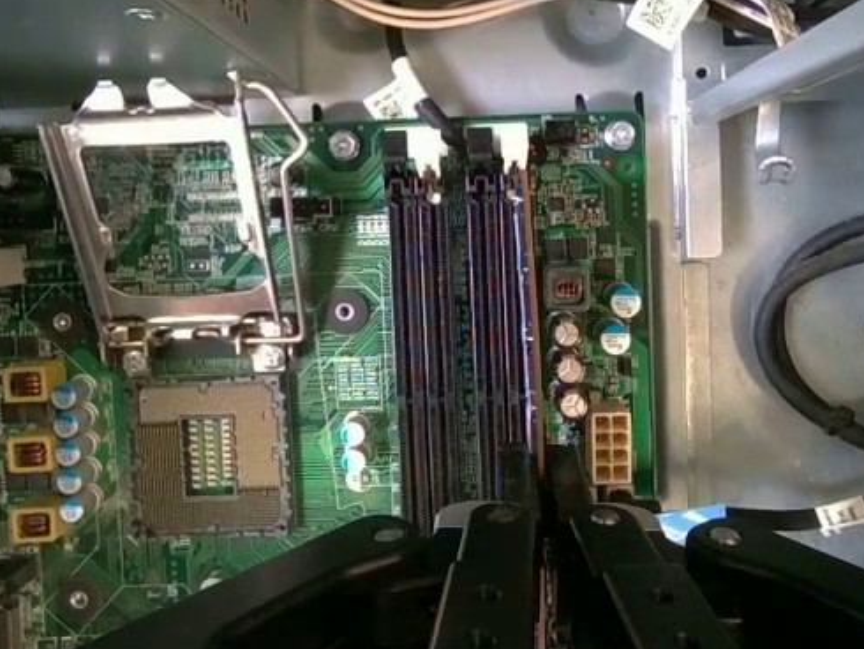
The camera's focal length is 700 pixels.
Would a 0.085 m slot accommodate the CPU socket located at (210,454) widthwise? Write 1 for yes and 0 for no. 1
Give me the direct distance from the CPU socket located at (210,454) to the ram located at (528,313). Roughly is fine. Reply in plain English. The distance is about 0.09 m.
